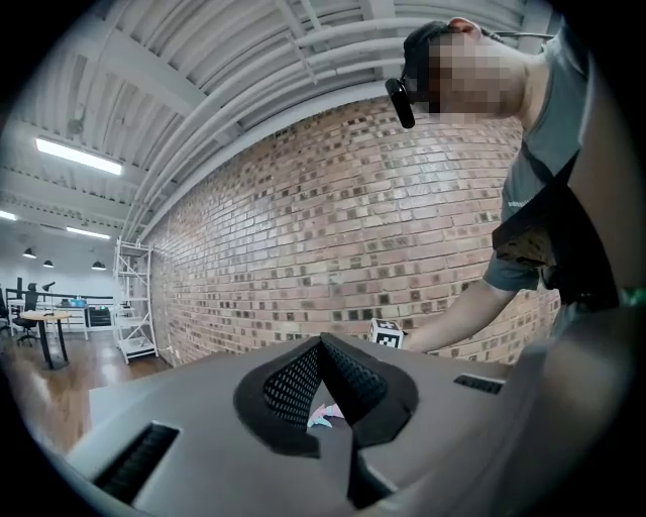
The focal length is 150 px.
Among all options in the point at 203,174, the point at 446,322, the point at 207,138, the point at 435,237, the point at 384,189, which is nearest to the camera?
the point at 446,322

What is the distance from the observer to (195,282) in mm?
1156

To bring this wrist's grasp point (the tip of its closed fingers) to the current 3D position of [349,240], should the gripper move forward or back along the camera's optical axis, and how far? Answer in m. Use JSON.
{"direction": "forward", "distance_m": 0.622}

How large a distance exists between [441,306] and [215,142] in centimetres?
265.2

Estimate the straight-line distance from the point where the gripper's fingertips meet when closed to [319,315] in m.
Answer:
0.68

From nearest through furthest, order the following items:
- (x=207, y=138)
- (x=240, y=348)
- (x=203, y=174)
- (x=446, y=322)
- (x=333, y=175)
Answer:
1. (x=446, y=322)
2. (x=333, y=175)
3. (x=240, y=348)
4. (x=207, y=138)
5. (x=203, y=174)

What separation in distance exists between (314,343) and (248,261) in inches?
38.14

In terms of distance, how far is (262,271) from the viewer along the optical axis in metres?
0.89

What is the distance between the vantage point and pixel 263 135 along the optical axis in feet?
3.56

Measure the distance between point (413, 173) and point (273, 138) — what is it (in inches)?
43.07

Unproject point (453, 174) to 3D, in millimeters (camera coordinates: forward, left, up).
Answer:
(588, -675, 426)

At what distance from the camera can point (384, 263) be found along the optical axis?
668mm

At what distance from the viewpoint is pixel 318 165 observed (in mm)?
850

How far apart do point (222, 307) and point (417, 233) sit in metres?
1.33

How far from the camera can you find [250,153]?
1102mm

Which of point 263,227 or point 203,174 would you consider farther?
point 203,174

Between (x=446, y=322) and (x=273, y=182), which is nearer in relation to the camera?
(x=446, y=322)

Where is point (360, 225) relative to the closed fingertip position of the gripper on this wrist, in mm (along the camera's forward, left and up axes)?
(613, -175, 203)

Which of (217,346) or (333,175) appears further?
(217,346)

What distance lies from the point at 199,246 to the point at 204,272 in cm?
27.0

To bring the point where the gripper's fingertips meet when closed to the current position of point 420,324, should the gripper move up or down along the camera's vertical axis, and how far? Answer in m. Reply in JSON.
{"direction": "down", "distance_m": 0.253}

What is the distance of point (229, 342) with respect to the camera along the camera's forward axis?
93.4 centimetres

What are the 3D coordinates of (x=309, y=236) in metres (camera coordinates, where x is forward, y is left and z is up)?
(0.807, 0.075, 0.105)

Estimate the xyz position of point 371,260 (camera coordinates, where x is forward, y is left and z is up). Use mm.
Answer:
(687, -225, -17)

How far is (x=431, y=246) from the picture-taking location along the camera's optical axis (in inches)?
23.77

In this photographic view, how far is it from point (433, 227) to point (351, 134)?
2.431 feet

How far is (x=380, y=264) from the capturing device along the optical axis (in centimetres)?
67.3
